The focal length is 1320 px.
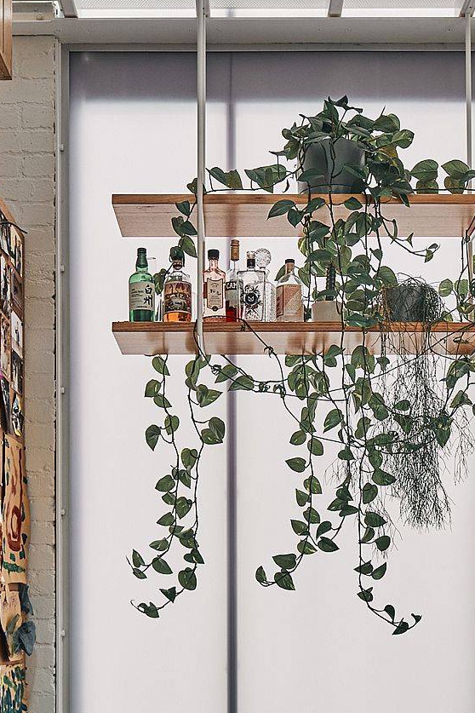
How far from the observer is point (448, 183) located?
10.5 feet

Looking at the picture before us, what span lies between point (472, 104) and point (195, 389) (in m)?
1.70

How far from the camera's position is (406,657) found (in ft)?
14.1

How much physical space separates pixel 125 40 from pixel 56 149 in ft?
1.39

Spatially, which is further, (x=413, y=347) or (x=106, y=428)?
(x=106, y=428)

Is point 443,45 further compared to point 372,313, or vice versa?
point 443,45

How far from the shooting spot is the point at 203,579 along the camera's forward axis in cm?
428

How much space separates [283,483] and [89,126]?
1350 millimetres

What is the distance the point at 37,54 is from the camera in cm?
434

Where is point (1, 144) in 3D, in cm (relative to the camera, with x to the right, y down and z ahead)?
(-78, -70, 433)

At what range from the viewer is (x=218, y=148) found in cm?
439

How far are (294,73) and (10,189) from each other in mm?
1017

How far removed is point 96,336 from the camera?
438 cm

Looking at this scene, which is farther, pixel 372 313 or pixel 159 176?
pixel 159 176

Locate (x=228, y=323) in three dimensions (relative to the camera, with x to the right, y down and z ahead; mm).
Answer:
(-23, -83, 3325)

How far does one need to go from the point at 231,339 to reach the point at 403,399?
1.53ft

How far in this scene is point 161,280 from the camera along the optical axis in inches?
136

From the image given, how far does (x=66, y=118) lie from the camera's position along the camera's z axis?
4.40m

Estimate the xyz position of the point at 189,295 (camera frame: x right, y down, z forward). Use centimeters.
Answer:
(-13, -16, 343)

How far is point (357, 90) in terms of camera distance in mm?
4413

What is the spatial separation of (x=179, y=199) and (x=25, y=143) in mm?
1154
